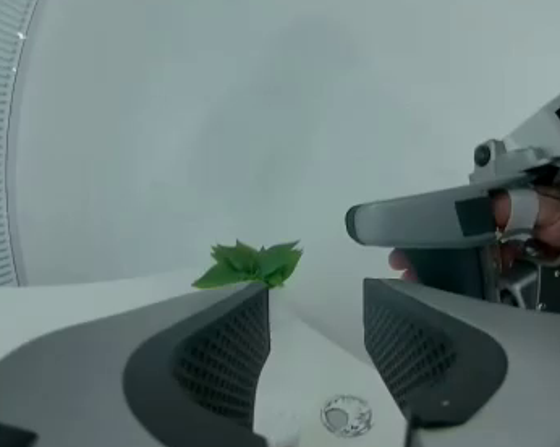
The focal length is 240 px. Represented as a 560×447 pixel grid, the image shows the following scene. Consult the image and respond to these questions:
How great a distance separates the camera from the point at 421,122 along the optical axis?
0.557 m

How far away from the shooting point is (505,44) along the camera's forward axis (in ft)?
1.393

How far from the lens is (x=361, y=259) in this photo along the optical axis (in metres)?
0.689

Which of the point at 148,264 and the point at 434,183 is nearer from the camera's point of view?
the point at 434,183

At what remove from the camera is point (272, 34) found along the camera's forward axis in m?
0.570

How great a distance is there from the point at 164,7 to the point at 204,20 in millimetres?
178

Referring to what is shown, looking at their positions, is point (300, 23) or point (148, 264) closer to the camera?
point (300, 23)

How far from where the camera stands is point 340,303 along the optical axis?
0.736m

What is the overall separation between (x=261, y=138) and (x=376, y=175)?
0.340m

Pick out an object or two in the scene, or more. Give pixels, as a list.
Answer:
- container (347, 417)

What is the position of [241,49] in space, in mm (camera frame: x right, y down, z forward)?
(-131, -495, 597)

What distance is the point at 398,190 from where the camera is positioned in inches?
24.36

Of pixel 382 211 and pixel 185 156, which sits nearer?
pixel 382 211

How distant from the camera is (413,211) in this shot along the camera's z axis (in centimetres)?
11.3

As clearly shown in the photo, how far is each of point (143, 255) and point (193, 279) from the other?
11.20 inches

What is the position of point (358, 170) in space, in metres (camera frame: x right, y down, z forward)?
(0.213, -0.139, 0.630)

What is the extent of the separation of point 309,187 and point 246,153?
8.08 inches

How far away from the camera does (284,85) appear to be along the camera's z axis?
23.87 inches
